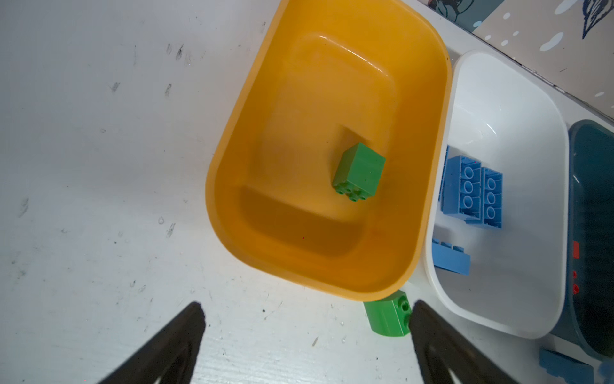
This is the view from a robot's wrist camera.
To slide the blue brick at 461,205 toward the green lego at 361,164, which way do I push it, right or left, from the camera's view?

left

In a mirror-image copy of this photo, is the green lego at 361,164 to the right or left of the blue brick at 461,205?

right

